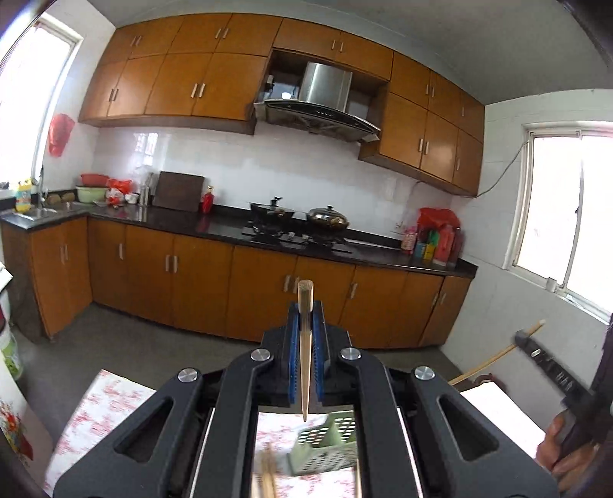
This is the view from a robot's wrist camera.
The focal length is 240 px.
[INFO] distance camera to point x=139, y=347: 1.14 metres.
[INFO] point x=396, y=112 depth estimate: 1.46 metres.
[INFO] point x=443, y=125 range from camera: 1.53 metres.
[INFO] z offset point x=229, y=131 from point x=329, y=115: 0.30 metres.
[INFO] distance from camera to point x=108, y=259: 1.21 metres.
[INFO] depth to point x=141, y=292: 1.30 metres.
